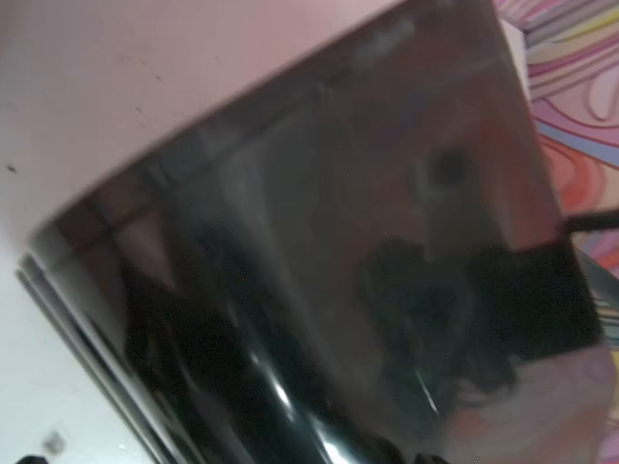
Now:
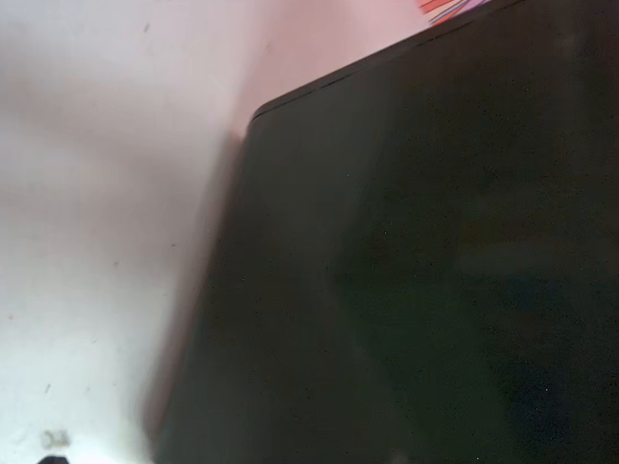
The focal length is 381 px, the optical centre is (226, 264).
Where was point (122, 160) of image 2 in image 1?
hidden
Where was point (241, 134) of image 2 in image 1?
hidden
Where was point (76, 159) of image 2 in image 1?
hidden
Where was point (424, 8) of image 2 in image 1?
out of view
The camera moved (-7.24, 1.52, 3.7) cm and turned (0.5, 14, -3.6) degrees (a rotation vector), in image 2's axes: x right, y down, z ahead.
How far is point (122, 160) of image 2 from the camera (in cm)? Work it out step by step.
In image 1: hidden, so can't triangulate
Depth by eye ≈ 19.0 cm
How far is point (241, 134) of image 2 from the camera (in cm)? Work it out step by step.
In image 1: hidden, so can't triangulate
Depth by eye ≈ 25.2 cm
